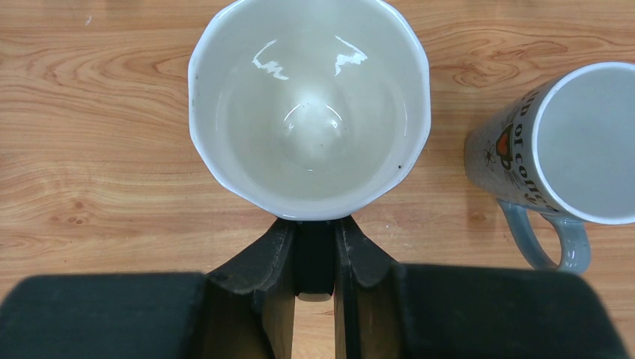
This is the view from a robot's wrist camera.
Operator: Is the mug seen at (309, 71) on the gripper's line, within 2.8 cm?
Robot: No.
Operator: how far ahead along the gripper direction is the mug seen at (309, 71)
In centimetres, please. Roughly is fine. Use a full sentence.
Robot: Ignoring sideways offset, the mug seen at (309, 71) is ahead of the fingertips along the tool axis by 3 cm.
